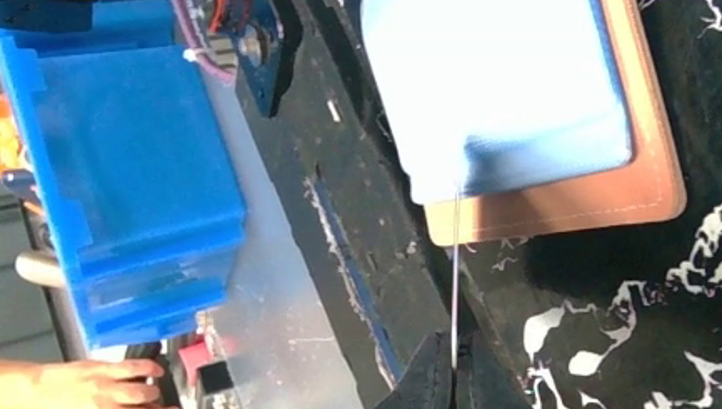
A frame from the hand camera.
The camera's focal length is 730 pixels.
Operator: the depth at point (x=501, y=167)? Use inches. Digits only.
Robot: 7
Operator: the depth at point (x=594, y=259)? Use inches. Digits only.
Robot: 7
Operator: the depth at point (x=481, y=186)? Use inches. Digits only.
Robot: 8
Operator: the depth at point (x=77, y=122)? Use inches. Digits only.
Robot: 19
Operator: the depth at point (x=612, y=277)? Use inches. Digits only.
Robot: 6
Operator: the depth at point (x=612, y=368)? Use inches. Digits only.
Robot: 7
